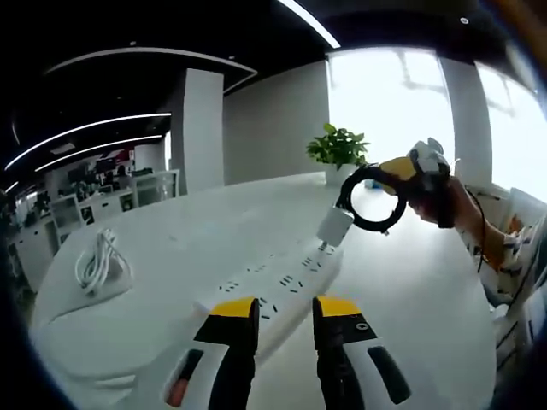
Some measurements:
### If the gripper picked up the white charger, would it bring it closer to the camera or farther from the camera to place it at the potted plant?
Farther.

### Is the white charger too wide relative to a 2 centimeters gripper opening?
Yes.

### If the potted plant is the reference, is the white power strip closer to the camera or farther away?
Closer.

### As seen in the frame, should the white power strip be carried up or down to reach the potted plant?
Up.

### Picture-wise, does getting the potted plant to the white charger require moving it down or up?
Down.

